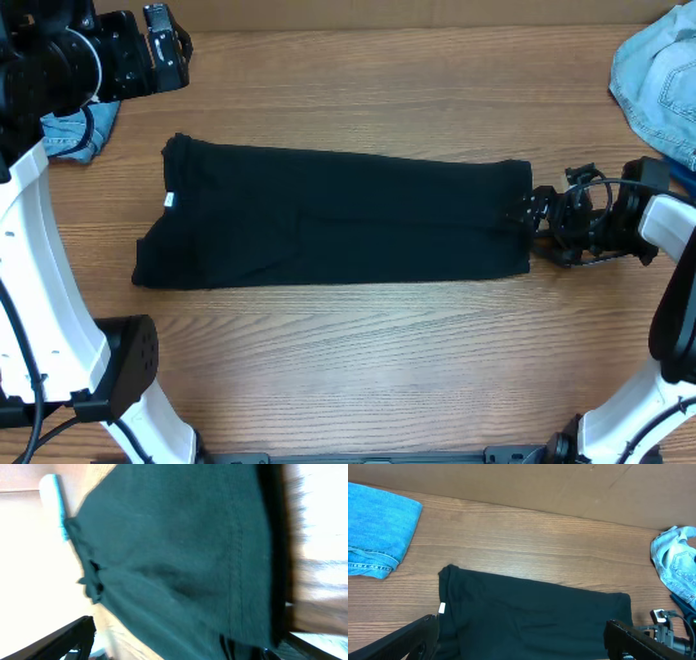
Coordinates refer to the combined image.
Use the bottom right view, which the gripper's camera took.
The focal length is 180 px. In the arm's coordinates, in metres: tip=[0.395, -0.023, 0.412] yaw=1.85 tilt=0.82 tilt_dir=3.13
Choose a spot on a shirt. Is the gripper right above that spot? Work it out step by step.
Shirt: pixel (533, 611)
Spot straight below the gripper: (476, 621)
Error right in the picture: about 0.158 m
Error up in the picture: about 0.031 m
Picture right, in the arm's axes = (cos(yaw), sin(yaw)) = (cos(1.85), sin(1.85)) = (-0.276, 0.961)
Picture up, in the arm's axes = (-sin(yaw), cos(yaw)) = (-0.961, -0.276)
Move = error right * picture right + error up * picture up = 0.158 * (-0.276, 0.961) + 0.031 * (-0.961, -0.276) = (-0.073, 0.143) m
Target = tip + move = (0.395, -0.023) + (-0.073, 0.143) = (0.322, 0.120) m
Distance to move = sqrt((-0.073)^2 + 0.143^2) = 0.161 m
Lined up (within 0.02 m)? 0.161 >= 0.02, so no
